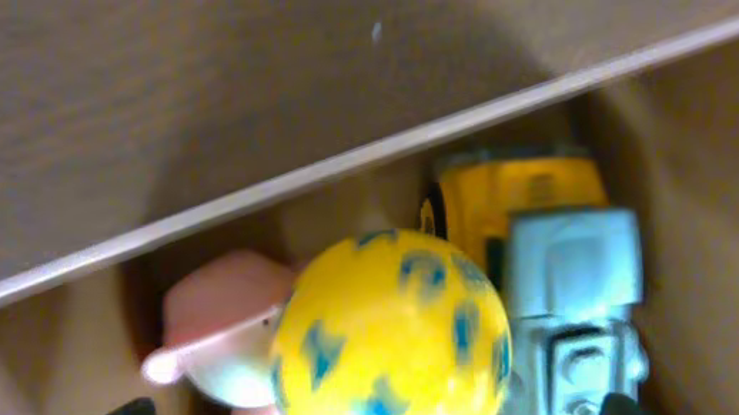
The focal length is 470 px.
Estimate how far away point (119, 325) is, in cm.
14.2
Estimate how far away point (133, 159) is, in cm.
17.8
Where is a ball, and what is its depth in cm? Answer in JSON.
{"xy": [390, 348], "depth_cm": 9.8}
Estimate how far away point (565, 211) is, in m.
0.130
